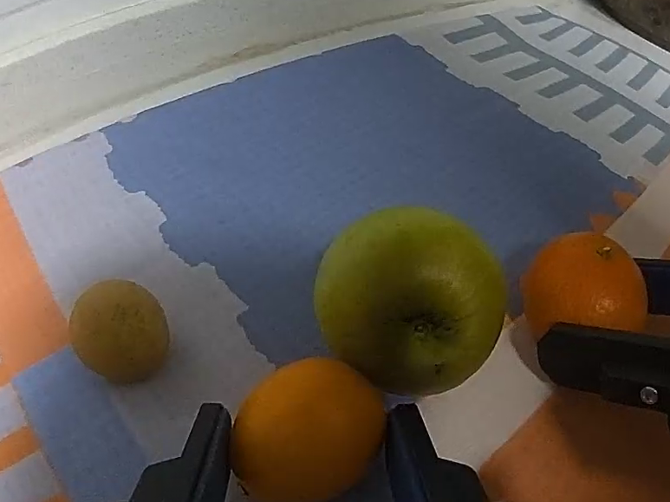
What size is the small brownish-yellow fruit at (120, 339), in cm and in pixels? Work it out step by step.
True span ≈ 2.9 cm
Edges: (110, 279), (128, 385)
Apparent span = √((128 - 110)² + (385 - 279)²) = 108 px
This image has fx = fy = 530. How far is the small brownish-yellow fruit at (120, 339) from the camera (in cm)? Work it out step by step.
Depth = focal length × true span / apparent span = 530 × 2.9 / 108 = 14.2 cm
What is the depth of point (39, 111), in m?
0.22
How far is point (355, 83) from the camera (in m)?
0.26
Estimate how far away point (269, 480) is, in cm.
10.8
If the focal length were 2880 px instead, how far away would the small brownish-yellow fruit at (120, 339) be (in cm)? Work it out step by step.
Depth = focal length × true span / apparent span = 2880 × 2.9 / 108 = 77.3 cm
